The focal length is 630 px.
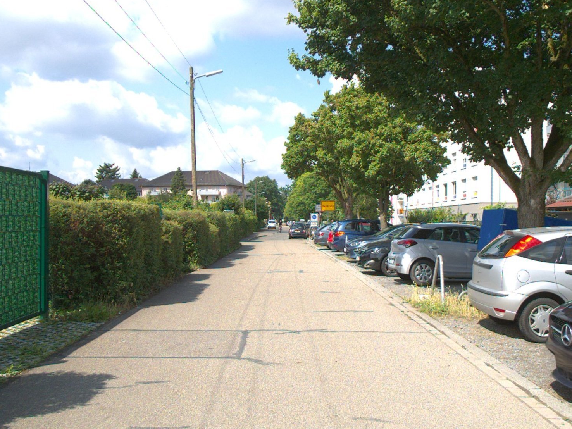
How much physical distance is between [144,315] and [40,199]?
231 centimetres

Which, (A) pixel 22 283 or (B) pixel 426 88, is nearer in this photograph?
(A) pixel 22 283

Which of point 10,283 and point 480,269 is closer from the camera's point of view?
point 10,283

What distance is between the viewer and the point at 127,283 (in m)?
10.7

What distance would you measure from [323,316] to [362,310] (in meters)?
1.05

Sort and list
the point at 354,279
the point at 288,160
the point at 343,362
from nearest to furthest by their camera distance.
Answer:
the point at 343,362 → the point at 354,279 → the point at 288,160

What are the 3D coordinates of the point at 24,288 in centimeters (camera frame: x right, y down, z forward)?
(-362, 97, 872)

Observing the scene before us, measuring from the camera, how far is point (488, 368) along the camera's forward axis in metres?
6.55

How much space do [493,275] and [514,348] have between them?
1.07m

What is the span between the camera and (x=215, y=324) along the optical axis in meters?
9.12

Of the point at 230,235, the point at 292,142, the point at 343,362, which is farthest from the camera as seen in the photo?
the point at 292,142

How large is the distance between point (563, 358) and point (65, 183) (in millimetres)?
48081

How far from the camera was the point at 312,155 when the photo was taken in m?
37.8

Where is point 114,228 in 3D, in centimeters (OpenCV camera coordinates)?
(-289, 22, 1062)

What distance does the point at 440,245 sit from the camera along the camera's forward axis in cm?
1520

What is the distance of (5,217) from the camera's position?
8084mm

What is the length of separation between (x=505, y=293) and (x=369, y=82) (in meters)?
6.77

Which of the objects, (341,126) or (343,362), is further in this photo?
(341,126)

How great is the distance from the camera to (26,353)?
23.1 feet

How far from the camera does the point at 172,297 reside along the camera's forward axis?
1228 cm

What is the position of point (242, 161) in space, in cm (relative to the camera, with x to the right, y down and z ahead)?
(-436, -502, 6269)

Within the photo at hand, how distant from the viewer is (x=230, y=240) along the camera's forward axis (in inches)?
1187

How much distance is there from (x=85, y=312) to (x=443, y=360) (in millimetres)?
5400
